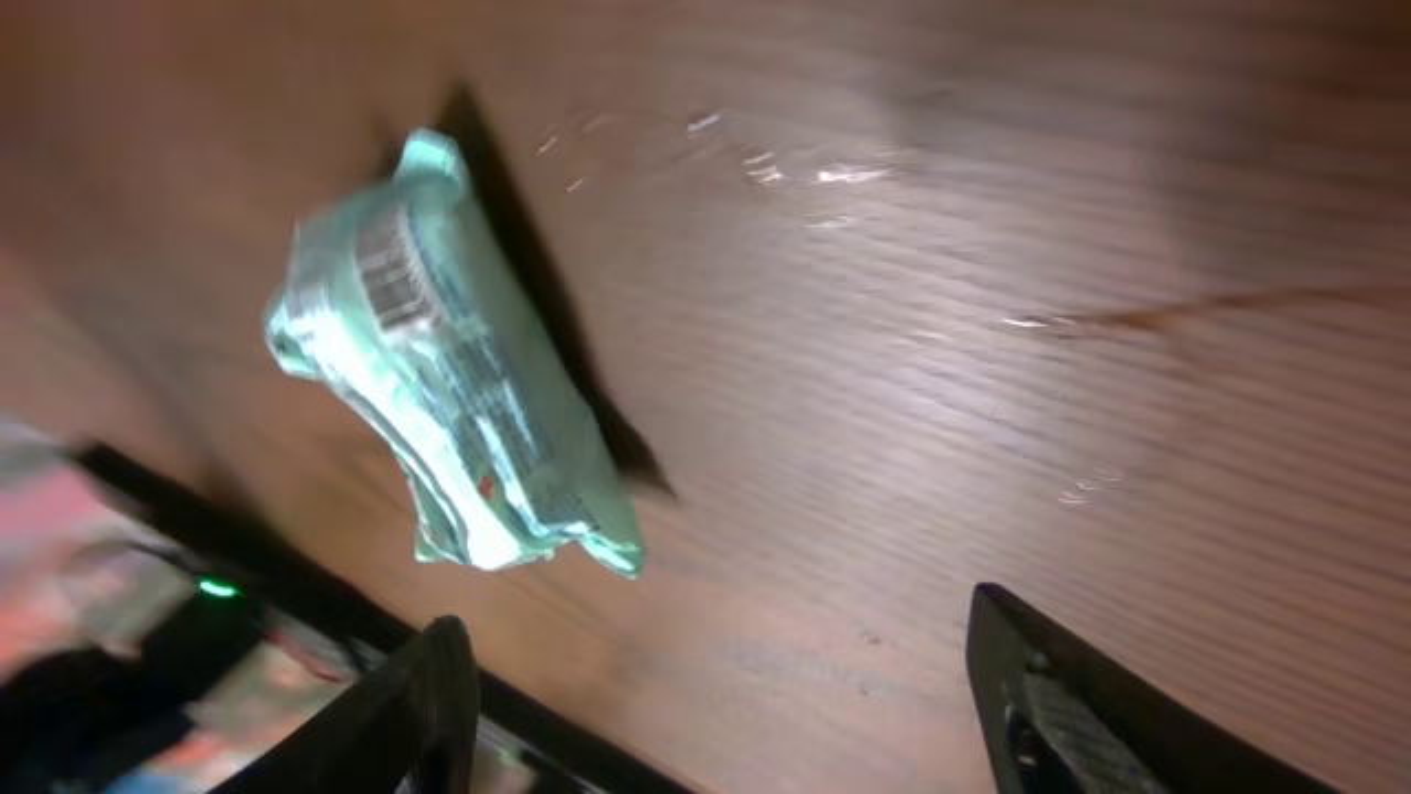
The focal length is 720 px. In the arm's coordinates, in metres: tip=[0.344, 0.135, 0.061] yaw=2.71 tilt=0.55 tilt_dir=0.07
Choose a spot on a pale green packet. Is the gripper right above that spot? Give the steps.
Pale green packet: pixel (404, 323)
Spot straight below the gripper: (875, 362)
Offset right in the image ≈ -0.098 m
Offset up in the image ≈ -0.001 m
Image right, in the arm's axes = (cos(yaw), sin(yaw)) = (cos(2.71), sin(2.71)) = (-0.908, 0.418)
Image up, in the arm's axes = (-sin(yaw), cos(yaw)) = (-0.418, -0.908)
Move = offset right × image right + offset up × image up = -0.098 × (-0.908, 0.418) + (-0.001) × (-0.418, -0.908) = (0.089, -0.040) m
New position = tip + move = (0.344, 0.135) + (0.089, -0.040) = (0.433, 0.095) m
Distance to move = √(0.089² + (-0.040)²) = 0.098 m
Lined up (within 0.02 m)? 0.098 ≥ 0.02, so no
